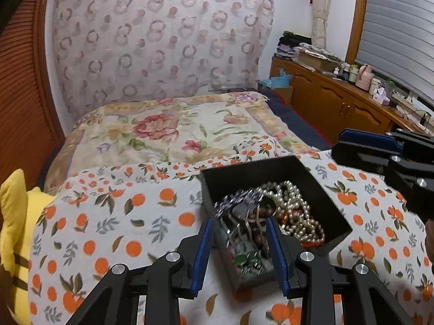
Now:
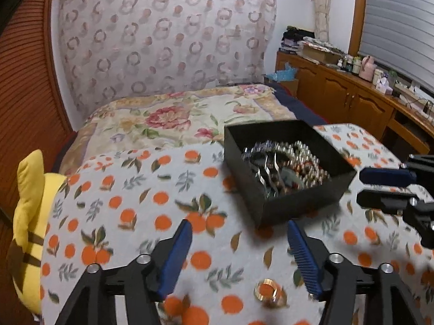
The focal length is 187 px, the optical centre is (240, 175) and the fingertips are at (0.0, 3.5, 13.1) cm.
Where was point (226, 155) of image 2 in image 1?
[204, 198]
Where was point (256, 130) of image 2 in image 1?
[240, 171]
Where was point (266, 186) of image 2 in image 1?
[247, 241]
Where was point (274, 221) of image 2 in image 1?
[254, 282]
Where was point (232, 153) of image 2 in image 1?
[208, 203]
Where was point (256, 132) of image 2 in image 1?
[239, 173]
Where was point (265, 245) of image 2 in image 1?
[242, 309]
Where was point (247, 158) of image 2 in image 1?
[226, 209]
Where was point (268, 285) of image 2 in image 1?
out of view
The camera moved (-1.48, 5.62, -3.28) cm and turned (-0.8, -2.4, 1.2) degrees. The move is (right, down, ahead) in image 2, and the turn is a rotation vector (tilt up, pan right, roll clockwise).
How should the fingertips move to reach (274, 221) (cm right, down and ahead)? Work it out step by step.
In image 1: (254, 282)
Lens distortion: too large to triangulate
Depth by eye: about 19.2 cm
Right of the camera: about 3.7 cm
Down from the camera: about 4.9 cm
Offset = (right, down, depth) - fingertips = (3.7, 4.9, 19.2) - (0.0, 3.5, 13.1) = (3.7, 1.4, 6.1) cm
Would the fingertips close on that exact spot? no
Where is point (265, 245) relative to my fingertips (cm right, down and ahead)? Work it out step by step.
In image 1: (242, 309)
Lens distortion: too large to triangulate
Depth by eye: about 18.4 cm
Right of the camera: about 2.6 cm
Down from the camera: about 7.4 cm
Offset = (right, down, depth) - fingertips = (2.6, 7.4, 18.4) - (0.0, 3.5, 13.1) = (2.6, 3.9, 5.3) cm
Would the fingertips close on that exact spot? no
